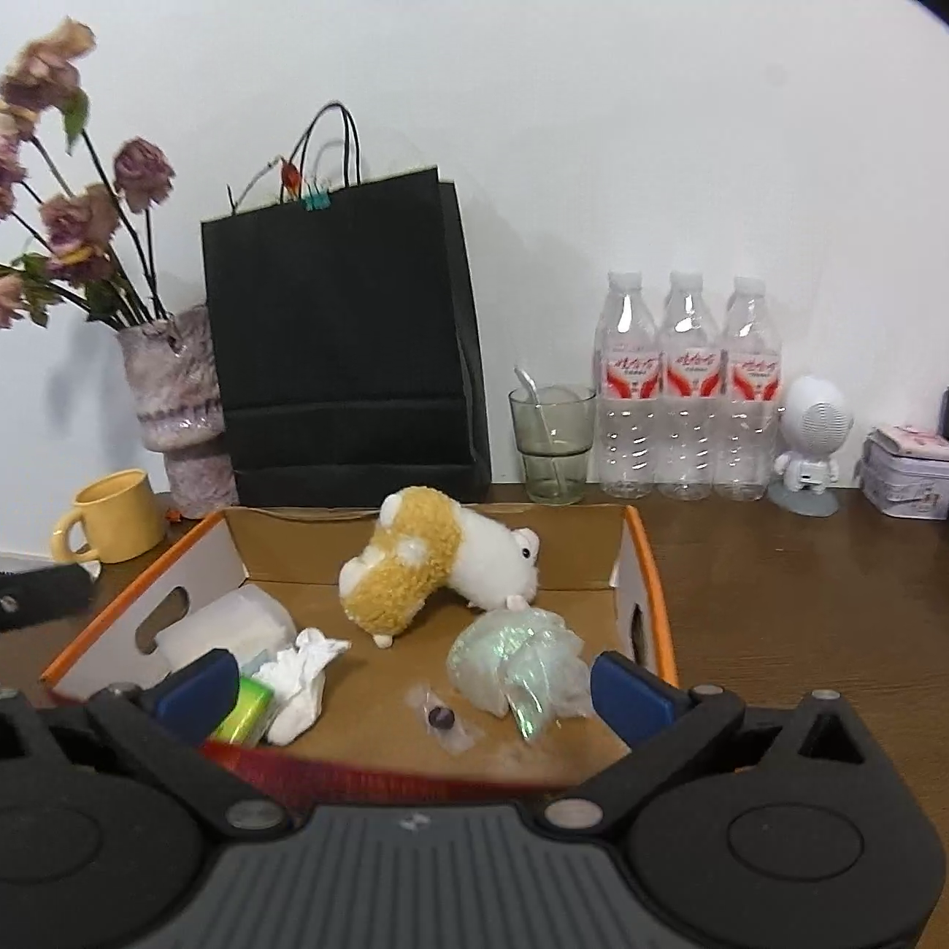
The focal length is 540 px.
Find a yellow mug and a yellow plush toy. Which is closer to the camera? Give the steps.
Yellow mug: pixel (117, 509), depth ≈ 52.3 cm
Yellow plush toy: pixel (429, 542), depth ≈ 34.5 cm
Depths: 34.5 < 52.3
Answer: yellow plush toy
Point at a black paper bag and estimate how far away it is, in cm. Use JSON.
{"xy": [340, 311], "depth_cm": 45.9}
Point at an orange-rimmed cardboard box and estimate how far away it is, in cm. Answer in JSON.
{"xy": [599, 578], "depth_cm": 39.2}
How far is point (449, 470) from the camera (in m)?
0.496
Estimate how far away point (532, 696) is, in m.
0.261
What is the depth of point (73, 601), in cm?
17.5
